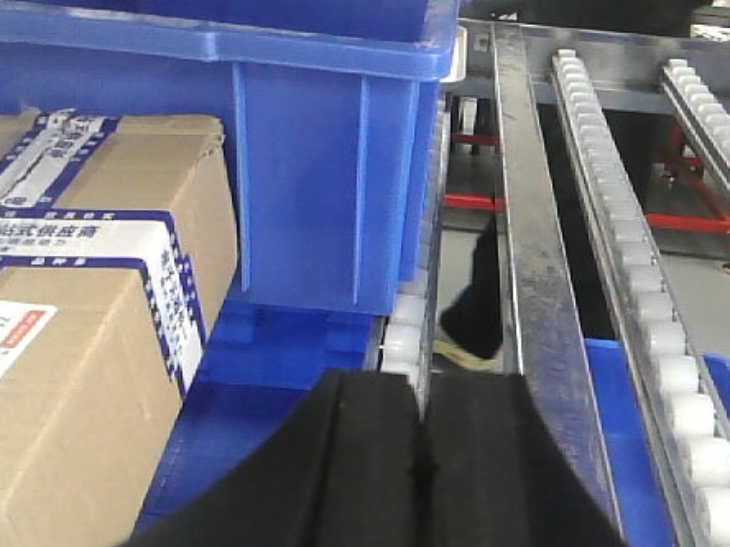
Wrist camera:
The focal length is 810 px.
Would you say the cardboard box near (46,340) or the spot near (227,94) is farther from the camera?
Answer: The spot near (227,94).
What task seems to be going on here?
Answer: Handling boxes and bins on roller racks
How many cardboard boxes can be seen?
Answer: There is one cardboard box.
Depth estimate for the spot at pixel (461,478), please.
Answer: 9.1 centimetres.
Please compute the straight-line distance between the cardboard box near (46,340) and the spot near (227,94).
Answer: 16.8 centimetres.
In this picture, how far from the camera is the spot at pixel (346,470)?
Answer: 9.4 centimetres.
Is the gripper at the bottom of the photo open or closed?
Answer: It looks closed, with its dark fingers together.
